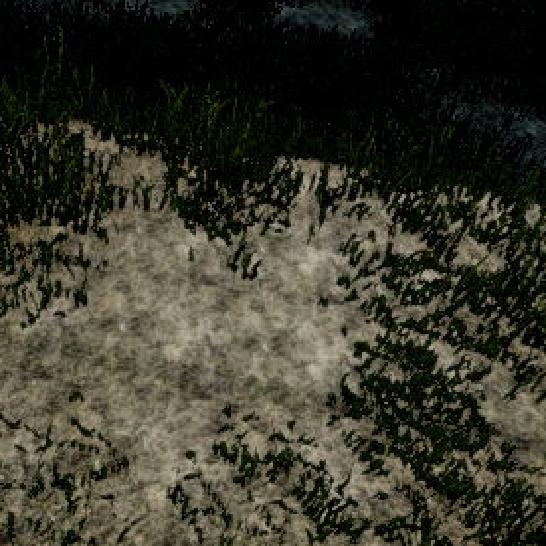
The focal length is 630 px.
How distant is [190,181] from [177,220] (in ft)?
1.47

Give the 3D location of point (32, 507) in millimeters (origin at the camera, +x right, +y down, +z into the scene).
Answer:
(-1277, 1239, 3290)

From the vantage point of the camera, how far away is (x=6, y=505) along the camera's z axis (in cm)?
326

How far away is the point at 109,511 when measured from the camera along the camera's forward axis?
338cm

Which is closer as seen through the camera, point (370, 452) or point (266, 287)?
point (370, 452)

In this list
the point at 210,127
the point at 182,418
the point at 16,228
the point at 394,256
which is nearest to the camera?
the point at 182,418

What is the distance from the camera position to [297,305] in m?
4.80

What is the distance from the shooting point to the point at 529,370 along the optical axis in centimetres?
469

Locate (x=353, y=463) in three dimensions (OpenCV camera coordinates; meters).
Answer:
(0.47, 1.15, 3.88)

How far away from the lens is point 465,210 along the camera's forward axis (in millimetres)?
5832

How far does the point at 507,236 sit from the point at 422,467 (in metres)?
2.92

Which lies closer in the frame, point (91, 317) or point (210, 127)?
point (91, 317)

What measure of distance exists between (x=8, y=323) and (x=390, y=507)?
8.71ft

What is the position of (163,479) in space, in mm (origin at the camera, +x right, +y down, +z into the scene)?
(-632, 1174, 3582)

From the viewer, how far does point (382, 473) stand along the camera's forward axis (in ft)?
12.8

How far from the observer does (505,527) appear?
378 cm

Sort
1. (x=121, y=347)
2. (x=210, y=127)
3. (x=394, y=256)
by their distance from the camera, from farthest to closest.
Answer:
(x=210, y=127), (x=394, y=256), (x=121, y=347)

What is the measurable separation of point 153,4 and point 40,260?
479 centimetres

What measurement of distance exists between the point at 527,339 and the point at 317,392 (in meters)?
1.84

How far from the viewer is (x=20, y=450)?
345 centimetres

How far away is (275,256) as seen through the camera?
5.14 meters

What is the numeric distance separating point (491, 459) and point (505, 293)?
1675 millimetres

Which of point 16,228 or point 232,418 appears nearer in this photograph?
point 232,418
